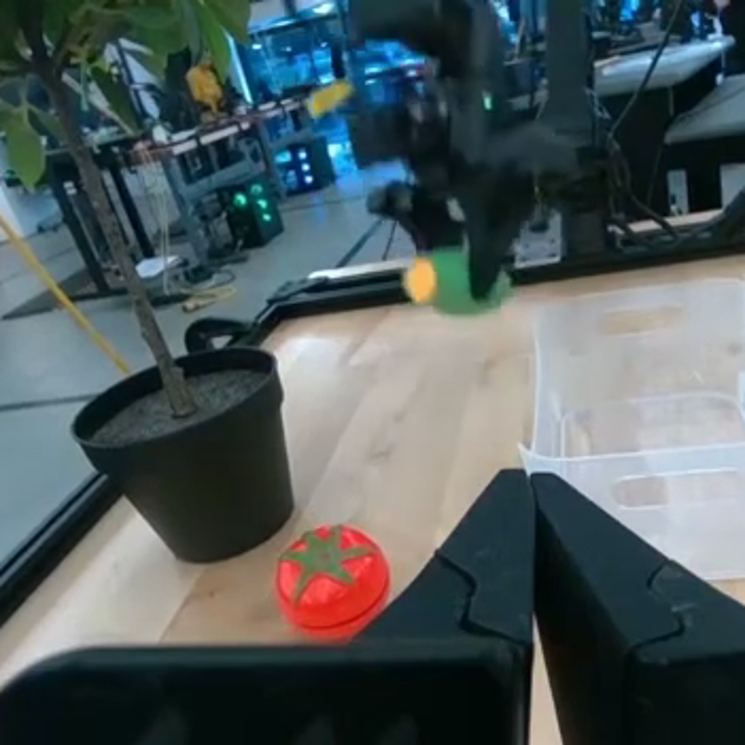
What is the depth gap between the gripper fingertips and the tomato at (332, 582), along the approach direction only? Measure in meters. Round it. Around 0.17 m
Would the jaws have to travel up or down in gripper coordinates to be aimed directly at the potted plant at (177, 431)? Down
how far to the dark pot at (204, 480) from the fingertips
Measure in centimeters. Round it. Around 31 cm
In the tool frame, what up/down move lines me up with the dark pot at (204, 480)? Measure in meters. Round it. Down 0.12 m
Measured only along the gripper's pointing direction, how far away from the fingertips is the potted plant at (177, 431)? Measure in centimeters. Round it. Around 23 cm
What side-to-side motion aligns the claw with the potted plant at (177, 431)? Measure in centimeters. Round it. Left 16 cm
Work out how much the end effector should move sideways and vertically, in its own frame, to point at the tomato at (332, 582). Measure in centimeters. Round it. Left 8 cm; down 14 cm
